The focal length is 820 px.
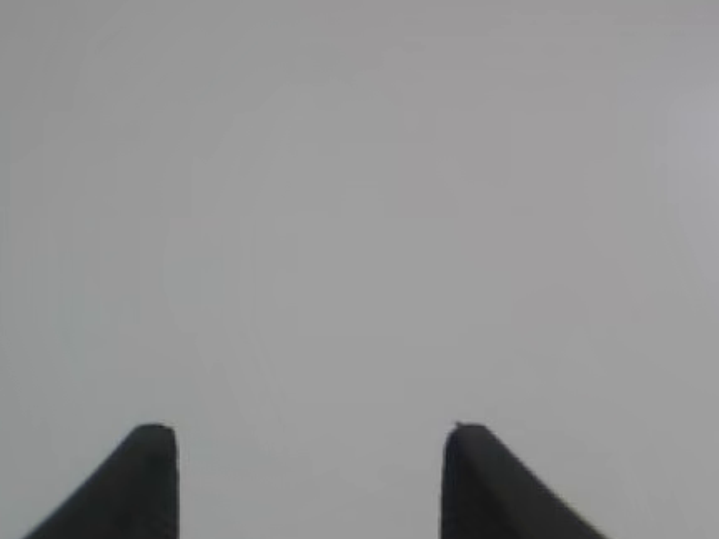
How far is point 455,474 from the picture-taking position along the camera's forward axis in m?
0.110

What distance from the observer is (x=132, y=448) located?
0.351ft

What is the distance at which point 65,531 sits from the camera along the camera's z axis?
3.38 inches

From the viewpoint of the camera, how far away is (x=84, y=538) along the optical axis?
84 mm

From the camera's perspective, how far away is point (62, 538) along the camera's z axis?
84mm

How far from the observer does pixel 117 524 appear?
0.088 metres

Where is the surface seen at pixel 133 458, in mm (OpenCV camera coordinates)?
(-29, 24, 103)

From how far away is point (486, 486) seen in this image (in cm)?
9.9

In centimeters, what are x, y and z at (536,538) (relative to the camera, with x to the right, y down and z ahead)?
(1.8, 2.8, 8.7)

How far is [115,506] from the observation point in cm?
9.1

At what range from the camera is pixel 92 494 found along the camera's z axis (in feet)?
0.308
